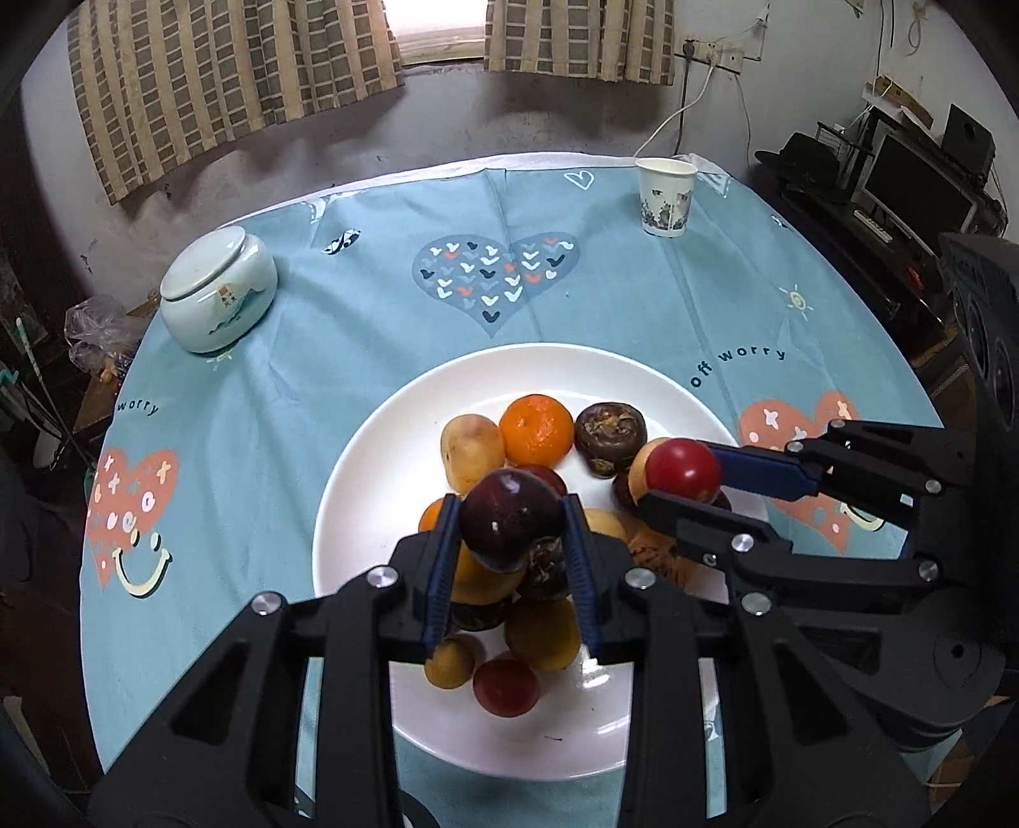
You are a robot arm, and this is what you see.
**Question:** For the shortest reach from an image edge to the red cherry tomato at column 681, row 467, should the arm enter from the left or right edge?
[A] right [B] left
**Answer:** A

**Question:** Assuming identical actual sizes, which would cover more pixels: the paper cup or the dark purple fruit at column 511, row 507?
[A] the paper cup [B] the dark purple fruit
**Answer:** B

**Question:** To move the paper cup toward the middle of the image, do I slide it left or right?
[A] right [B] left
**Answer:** B

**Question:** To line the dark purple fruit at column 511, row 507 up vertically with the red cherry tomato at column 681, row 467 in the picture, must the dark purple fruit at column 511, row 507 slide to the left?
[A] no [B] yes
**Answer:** A

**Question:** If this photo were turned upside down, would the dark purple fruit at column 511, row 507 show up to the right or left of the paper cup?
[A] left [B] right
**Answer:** B

